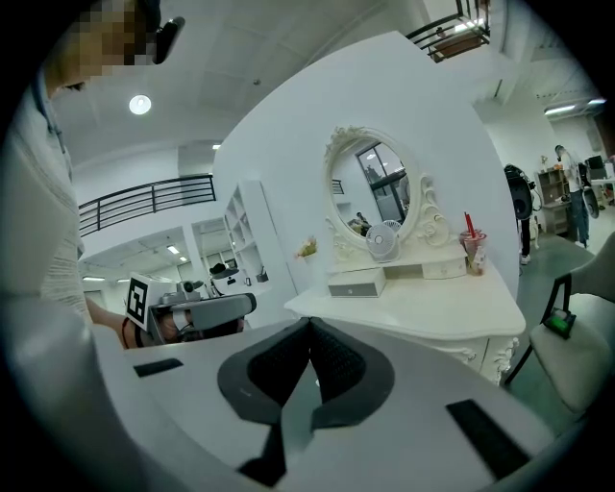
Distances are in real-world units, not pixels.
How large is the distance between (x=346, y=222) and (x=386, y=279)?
41.1cm

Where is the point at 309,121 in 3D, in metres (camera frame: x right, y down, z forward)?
(0.009, -0.873, 0.810)

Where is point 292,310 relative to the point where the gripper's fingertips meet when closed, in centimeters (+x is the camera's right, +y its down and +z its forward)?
(-7.8, 28.2, 62.9)

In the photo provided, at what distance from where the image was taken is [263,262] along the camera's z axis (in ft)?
4.56

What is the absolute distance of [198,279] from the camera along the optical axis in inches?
104.90

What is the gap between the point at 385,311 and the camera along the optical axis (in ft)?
1.44

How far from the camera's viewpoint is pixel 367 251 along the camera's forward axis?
793mm

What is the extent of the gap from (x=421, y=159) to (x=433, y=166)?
63 mm

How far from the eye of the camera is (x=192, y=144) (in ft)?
9.85

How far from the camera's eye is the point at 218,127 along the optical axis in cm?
315.6

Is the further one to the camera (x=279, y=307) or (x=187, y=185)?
(x=187, y=185)

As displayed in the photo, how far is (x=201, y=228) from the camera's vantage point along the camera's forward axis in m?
3.29

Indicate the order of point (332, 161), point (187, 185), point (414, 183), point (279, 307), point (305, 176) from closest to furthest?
1. point (414, 183)
2. point (332, 161)
3. point (305, 176)
4. point (279, 307)
5. point (187, 185)

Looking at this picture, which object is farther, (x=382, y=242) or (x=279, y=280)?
(x=279, y=280)

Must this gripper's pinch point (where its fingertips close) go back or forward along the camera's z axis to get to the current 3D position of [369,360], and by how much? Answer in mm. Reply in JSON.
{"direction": "back", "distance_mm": 51}

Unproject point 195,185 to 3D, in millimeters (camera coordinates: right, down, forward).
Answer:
(-2865, -1582, 2959)

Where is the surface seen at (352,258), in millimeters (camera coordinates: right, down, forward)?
(272, 61, 881)

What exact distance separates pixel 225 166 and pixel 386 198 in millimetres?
2818

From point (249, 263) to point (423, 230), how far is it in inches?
76.10

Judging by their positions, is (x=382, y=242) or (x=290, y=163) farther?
(x=290, y=163)

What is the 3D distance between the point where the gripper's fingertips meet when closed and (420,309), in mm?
461

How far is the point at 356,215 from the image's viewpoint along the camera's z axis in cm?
82.7

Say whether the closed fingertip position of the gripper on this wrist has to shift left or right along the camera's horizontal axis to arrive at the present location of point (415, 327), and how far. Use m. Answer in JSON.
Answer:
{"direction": "right", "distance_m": 0.297}

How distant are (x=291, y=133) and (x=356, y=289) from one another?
1.20 metres

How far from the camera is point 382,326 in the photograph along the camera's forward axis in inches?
15.06

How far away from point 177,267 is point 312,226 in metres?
6.38

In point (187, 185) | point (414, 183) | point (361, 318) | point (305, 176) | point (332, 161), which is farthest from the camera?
point (187, 185)
